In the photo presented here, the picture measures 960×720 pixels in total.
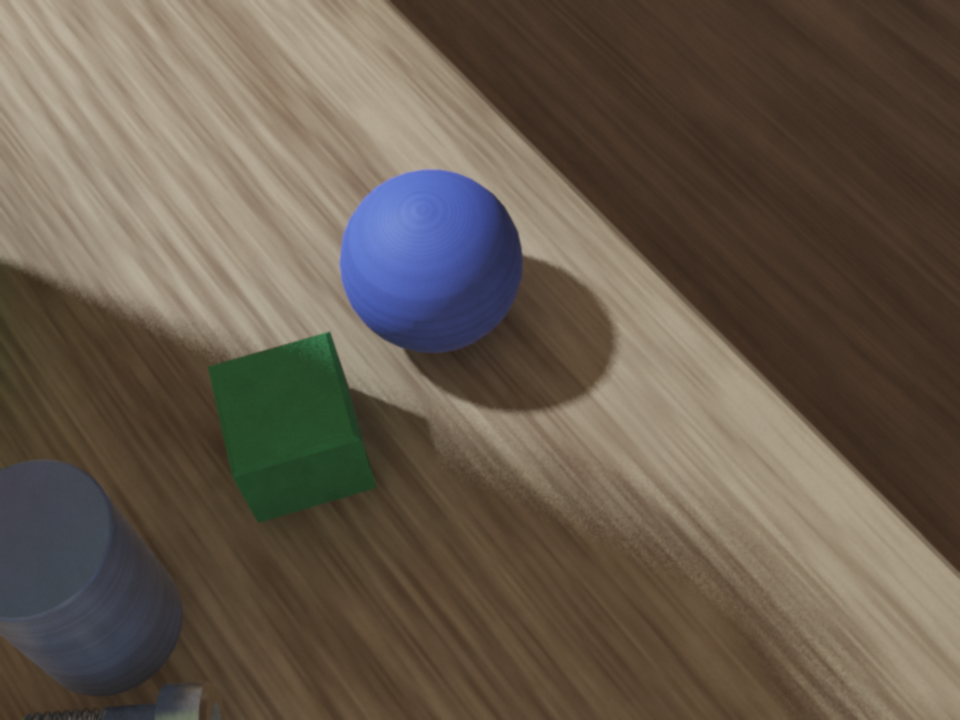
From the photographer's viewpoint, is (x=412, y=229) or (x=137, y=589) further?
(x=412, y=229)

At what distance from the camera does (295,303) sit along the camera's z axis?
334 millimetres

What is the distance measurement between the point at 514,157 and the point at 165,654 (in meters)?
0.143

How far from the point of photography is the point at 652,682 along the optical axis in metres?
0.286

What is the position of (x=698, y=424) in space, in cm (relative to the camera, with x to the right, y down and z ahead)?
(4.7, 1.4, 31.2)

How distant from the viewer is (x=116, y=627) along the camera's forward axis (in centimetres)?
26.9

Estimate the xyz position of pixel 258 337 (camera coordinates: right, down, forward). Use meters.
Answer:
(-0.051, -0.005, 0.331)

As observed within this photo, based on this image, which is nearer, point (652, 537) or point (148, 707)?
point (148, 707)

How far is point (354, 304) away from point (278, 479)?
0.136 ft

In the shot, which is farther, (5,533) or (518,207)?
(518,207)

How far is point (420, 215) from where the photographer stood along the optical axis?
29.5cm

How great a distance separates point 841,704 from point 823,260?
0.549 metres

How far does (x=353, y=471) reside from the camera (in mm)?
299

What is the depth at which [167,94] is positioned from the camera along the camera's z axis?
36.7cm

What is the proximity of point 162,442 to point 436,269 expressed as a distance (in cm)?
7.6

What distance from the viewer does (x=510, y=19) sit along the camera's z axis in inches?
38.14

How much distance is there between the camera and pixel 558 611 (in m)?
0.294
